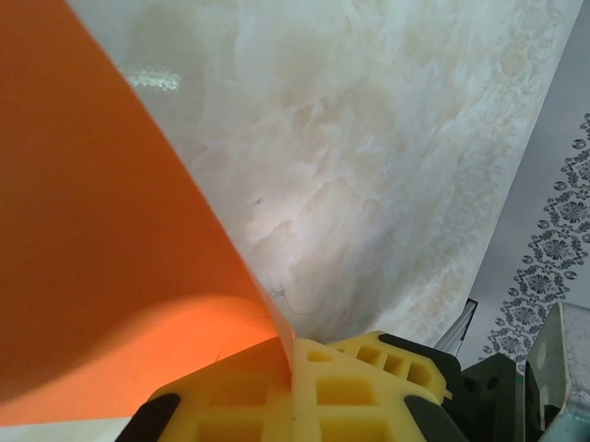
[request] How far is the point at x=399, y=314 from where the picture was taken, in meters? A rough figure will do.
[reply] 0.29 m
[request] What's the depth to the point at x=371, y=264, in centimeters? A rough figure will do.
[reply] 21 cm
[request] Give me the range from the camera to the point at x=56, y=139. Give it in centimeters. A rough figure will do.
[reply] 7 cm
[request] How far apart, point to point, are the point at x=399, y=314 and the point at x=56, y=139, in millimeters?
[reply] 269 mm
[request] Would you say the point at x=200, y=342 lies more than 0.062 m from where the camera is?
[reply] yes
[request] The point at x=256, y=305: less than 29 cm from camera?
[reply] yes
